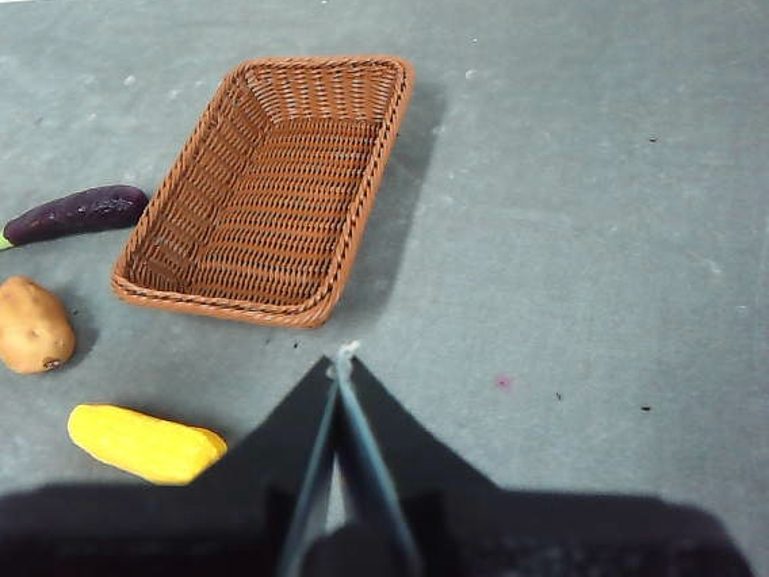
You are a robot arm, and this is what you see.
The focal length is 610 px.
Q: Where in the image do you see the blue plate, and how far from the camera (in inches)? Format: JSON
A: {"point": null, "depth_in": null}
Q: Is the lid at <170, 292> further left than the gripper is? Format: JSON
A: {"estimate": null}
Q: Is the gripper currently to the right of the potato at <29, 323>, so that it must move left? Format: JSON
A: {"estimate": true}
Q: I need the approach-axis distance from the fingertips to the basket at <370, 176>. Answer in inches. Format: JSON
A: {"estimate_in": 13.9}
